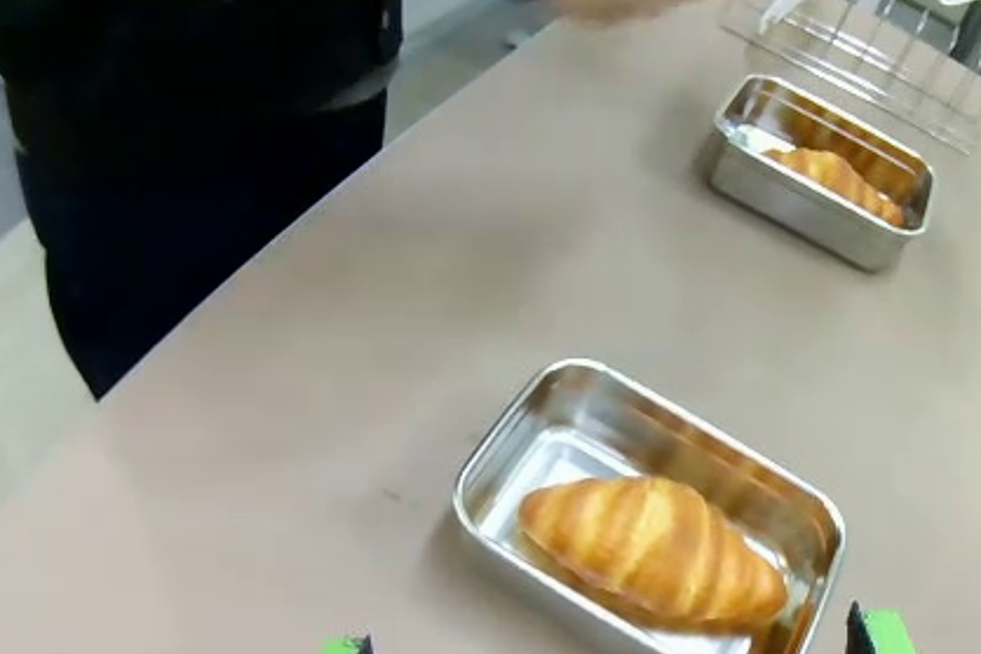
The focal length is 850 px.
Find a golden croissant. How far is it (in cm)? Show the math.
Pixel: (644, 545)
Edges: (575, 484), (746, 630)
Size in the image = sqrt((746 - 575)^2 + (630 - 484)^2) = 225 px
Physical size ≈ 12.0 cm
Distance = focal length * physical size / size in the image = 850 * 12.0 / 225 = 45.3 cm
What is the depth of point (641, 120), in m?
0.709
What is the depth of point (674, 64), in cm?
78.2
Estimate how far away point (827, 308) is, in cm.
62.3
